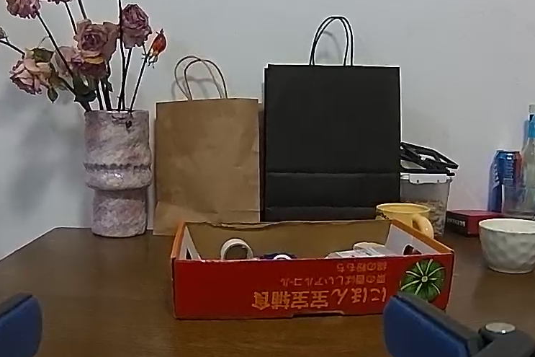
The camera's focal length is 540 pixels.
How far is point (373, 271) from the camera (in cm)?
57.6
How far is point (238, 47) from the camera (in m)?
1.079
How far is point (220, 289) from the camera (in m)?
0.577
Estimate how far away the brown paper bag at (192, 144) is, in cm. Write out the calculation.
Actual span ≈ 20.9 cm
Endpoints: (154, 145), (258, 144)
Span in pixels = √((258 - 154)² + (145 - 144)²) = 104 px
Distance = focal length × actual span / span in pixels = 540 × 20.9 / 104 = 108.5 cm
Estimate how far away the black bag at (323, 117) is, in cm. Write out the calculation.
Actual span ≈ 25.4 cm
Endpoints: (264, 117), (399, 119)
Span in pixels = √((399 - 264)² + (119 - 117)²) = 135 px
Distance = focal length × actual span / span in pixels = 540 × 25.4 / 135 = 101.6 cm
